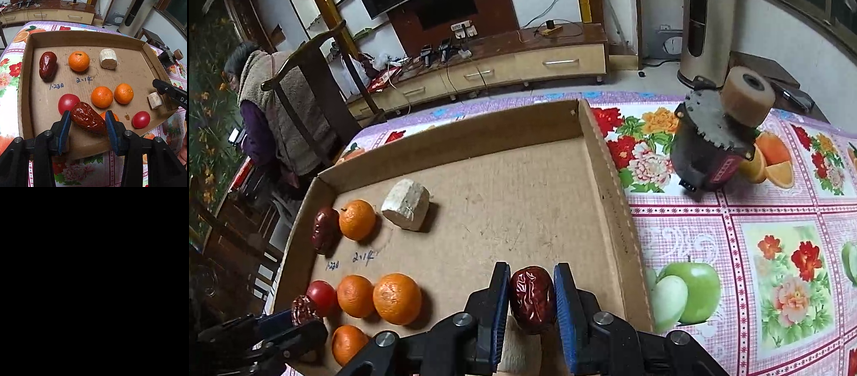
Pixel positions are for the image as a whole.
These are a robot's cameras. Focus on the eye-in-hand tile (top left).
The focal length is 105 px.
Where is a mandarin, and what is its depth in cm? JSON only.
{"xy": [79, 61], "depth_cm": 16.2}
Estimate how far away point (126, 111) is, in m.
0.173
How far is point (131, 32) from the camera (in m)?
1.652
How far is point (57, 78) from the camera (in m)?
0.168
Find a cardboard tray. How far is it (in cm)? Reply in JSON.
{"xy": [127, 75], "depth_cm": 21.1}
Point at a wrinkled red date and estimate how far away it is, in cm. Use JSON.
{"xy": [88, 119], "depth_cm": 10.3}
